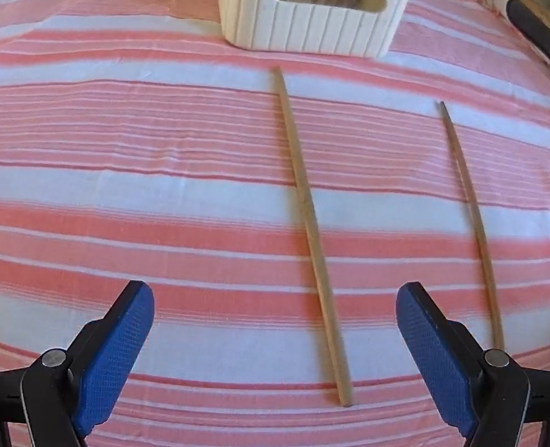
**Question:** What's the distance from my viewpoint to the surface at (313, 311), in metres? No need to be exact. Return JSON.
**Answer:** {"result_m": 0.16}

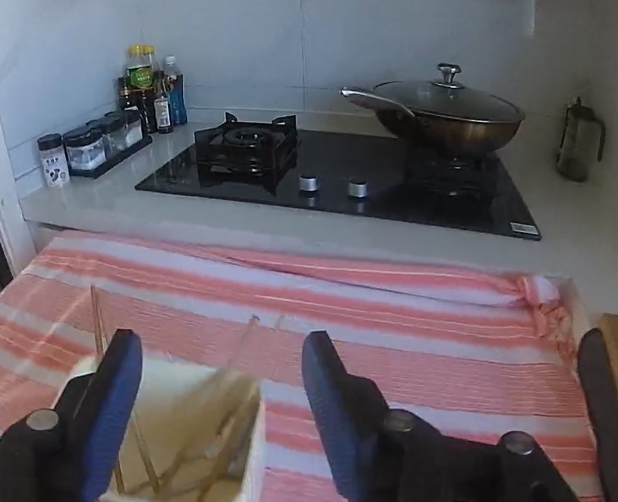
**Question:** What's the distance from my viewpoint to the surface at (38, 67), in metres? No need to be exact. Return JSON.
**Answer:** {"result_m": 0.69}

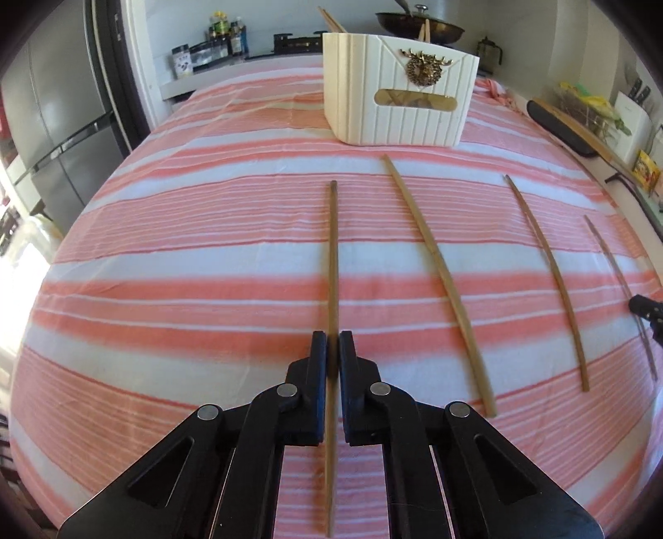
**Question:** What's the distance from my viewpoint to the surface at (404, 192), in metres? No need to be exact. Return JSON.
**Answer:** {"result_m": 0.19}

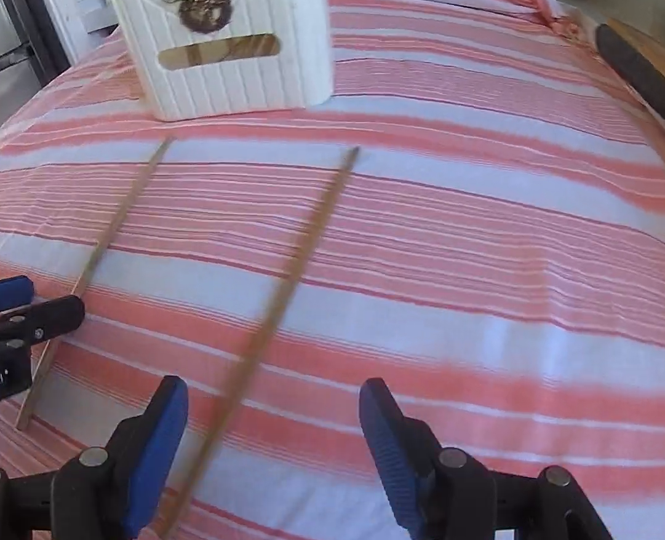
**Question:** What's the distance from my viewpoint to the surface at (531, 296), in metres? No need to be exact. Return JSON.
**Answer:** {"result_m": 0.17}

